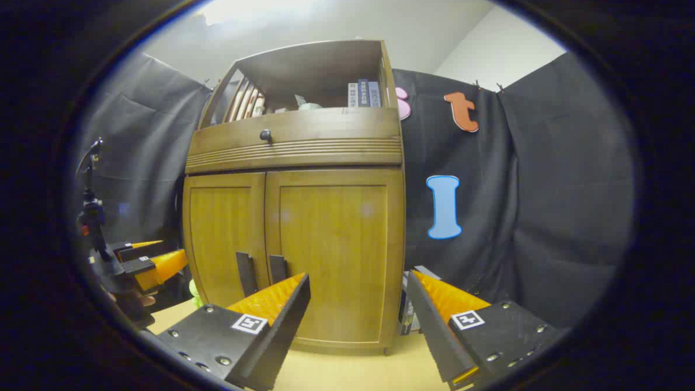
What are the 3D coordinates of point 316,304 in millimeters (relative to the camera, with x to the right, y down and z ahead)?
(-74, 279, 352)

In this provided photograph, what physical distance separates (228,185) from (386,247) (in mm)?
383

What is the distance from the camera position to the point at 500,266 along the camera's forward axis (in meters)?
0.663

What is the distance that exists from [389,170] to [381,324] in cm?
39.8

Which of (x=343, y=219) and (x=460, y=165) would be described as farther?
(x=460, y=165)

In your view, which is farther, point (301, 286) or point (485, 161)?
point (485, 161)

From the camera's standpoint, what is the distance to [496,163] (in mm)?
743

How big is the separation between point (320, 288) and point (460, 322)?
35.0 cm

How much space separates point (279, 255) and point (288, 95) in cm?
83.4

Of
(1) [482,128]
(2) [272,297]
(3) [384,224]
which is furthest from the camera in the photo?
(1) [482,128]

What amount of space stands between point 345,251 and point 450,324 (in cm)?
29.9

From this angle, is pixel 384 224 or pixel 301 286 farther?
pixel 384 224

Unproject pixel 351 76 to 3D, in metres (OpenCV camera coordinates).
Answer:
(0.011, -0.577, 0.646)

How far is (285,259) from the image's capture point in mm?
359

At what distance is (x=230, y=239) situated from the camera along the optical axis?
1.200 feet

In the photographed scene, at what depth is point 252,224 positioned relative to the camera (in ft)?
1.205

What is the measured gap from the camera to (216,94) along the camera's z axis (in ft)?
1.594

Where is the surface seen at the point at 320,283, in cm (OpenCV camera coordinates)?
(-6.0, 21.2, 35.3)

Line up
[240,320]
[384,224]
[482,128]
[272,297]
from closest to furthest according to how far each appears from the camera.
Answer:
1. [240,320]
2. [272,297]
3. [384,224]
4. [482,128]

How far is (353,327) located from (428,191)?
71.7 centimetres

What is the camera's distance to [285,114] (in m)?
0.386

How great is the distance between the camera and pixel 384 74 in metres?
0.478

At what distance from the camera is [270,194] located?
369mm
